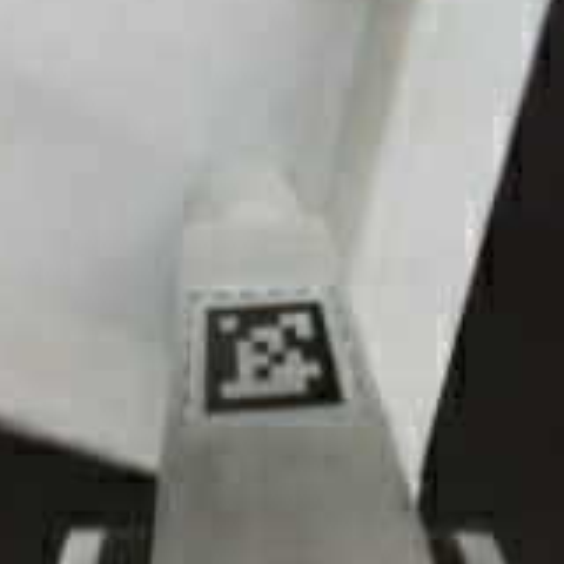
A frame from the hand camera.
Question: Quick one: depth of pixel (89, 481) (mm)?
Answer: Depth: 156 millimetres.

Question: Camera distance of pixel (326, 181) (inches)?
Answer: Looks like 5.8 inches.

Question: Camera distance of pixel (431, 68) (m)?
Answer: That's 0.119 metres.

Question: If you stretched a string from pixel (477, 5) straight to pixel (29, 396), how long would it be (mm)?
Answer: Looks like 106 millimetres.

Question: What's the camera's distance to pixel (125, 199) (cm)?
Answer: About 13.9 centimetres.

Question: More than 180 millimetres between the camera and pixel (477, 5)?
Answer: No.

